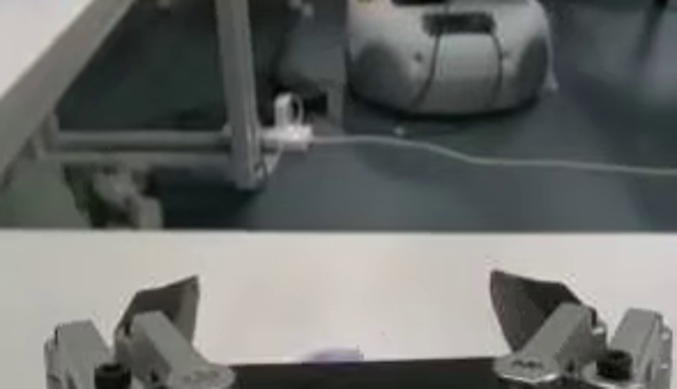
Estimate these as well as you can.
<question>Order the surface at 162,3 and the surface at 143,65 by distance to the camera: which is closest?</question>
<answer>the surface at 143,65</answer>
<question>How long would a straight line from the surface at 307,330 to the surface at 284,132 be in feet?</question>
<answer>5.6 feet</answer>
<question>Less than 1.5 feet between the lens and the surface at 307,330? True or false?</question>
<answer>true</answer>
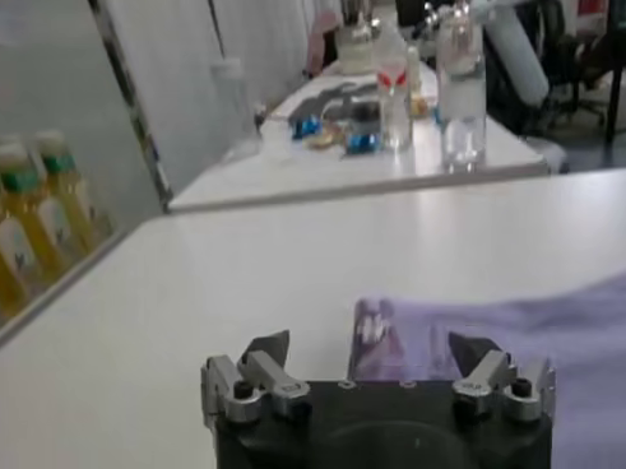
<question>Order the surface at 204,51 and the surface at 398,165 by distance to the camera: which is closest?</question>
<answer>the surface at 398,165</answer>
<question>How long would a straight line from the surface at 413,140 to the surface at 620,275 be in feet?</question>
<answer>1.7 feet</answer>
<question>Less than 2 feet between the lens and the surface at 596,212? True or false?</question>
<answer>true</answer>
